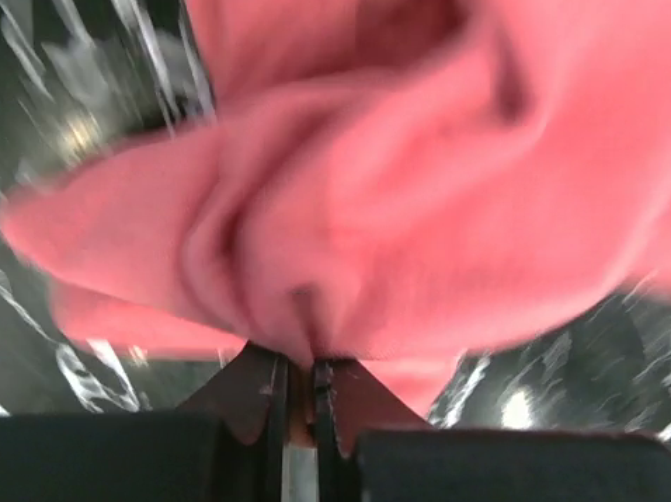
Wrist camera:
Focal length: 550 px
Q1. hey which is further back, point (x=496, y=368) or point (x=315, y=314)
A) point (x=496, y=368) B) point (x=315, y=314)
A1. A

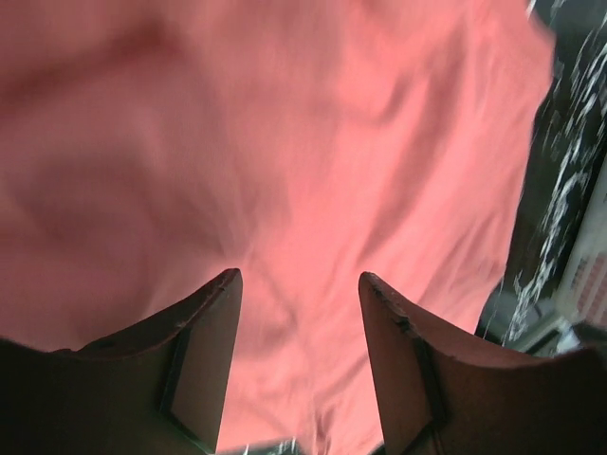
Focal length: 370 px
Q2. hey which is further back, point (x=233, y=164) or point (x=57, y=197)
A) point (x=233, y=164) B) point (x=57, y=197)
A2. A

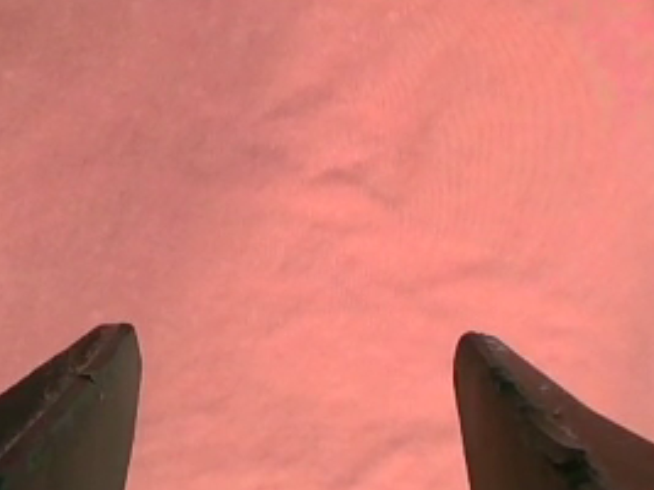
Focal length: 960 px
Q3. hey which is further back, point (x=483, y=368) or point (x=282, y=452)
A) point (x=282, y=452) B) point (x=483, y=368)
A3. A

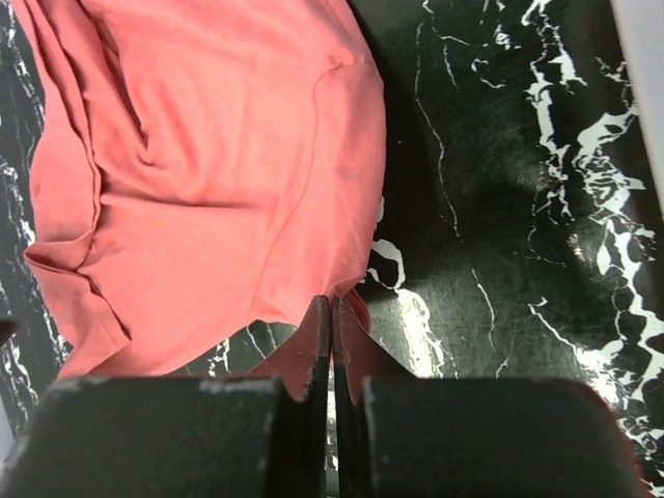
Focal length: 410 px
Q4. hey which is further back, point (x=111, y=146) or point (x=648, y=410)
A) point (x=111, y=146) B) point (x=648, y=410)
A4. A

